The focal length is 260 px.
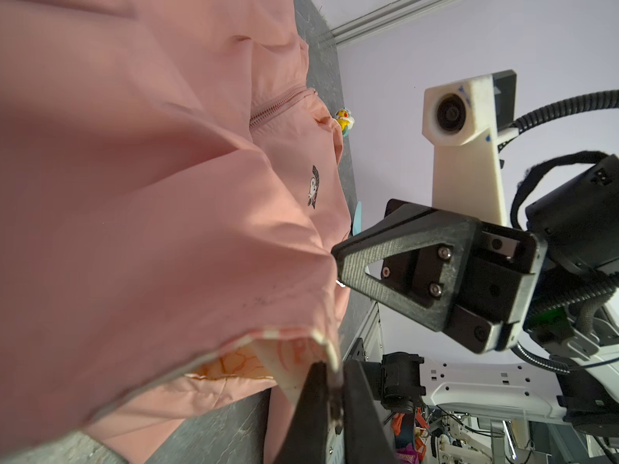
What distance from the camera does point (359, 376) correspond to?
0.267ft

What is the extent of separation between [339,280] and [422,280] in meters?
0.06

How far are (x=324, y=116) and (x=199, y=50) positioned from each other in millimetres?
278

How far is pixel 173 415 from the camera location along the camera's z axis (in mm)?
177

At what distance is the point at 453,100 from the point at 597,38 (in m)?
0.73

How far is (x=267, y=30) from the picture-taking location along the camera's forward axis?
0.28 m

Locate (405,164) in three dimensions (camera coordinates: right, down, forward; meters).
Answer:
(0.273, -0.179, 0.711)

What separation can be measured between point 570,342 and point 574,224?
0.327 feet

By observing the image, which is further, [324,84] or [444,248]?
[324,84]

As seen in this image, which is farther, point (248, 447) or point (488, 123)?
point (248, 447)

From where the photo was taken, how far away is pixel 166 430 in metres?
0.19

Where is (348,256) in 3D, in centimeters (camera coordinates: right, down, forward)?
(2.0, 1.1, 12.6)

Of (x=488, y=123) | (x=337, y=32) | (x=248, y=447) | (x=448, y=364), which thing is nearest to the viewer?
(x=488, y=123)

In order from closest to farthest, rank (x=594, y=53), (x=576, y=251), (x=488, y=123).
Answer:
(x=488, y=123)
(x=576, y=251)
(x=594, y=53)

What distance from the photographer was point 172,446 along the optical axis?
8.05 inches

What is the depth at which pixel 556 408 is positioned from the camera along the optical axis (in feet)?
1.10

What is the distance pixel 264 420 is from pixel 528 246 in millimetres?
300

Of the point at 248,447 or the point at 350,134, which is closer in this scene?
the point at 248,447

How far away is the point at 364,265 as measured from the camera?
0.13 m

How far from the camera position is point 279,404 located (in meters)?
0.29

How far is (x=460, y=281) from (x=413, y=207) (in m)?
0.05

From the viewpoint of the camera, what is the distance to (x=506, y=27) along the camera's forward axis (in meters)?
0.57

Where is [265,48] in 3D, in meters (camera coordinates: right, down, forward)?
(-0.046, -0.190, 0.289)
